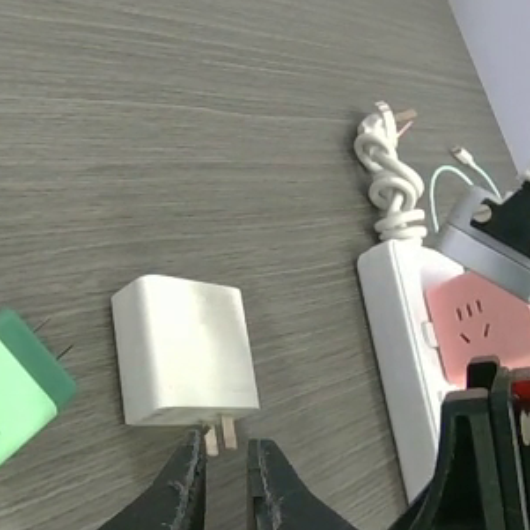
Which way would a fan aimed from the pink plug @ (481, 321) at the white charger plug @ (184, 353) push the air, right or left as seen by the camera?
a) left
b) right
a
If a vertical line is drawn on the image halfway between the white charger plug @ (184, 353) and the pink plug @ (481, 321), is the white charger plug @ (184, 353) to its right or left?
a) left
b) right
a
